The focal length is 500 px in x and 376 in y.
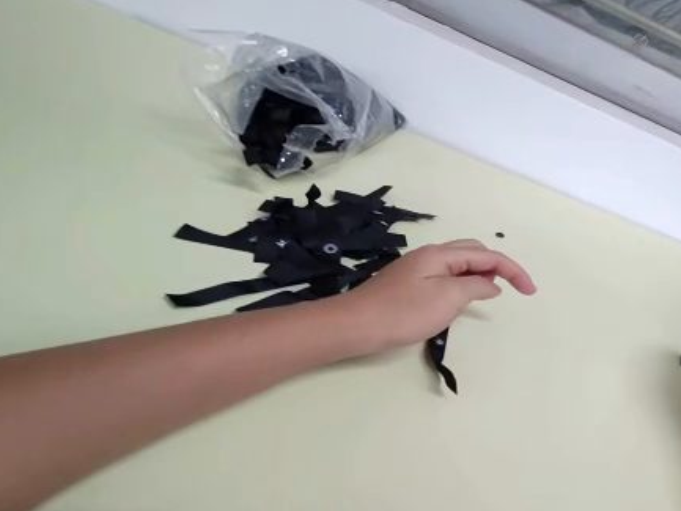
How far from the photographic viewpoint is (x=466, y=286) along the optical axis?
0.297 meters

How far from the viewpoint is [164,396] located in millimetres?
255

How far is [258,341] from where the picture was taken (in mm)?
265

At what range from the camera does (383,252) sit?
0.431 meters

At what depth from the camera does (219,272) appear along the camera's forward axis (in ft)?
1.278

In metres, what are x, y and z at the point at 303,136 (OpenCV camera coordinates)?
(-0.023, -0.127, 0.467)

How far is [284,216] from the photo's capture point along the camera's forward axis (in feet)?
1.445

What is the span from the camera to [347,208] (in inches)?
18.64

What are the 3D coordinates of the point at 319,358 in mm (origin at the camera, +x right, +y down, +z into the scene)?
(-9, 70, 278)

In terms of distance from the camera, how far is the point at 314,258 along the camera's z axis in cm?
41.2

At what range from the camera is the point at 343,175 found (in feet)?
1.718
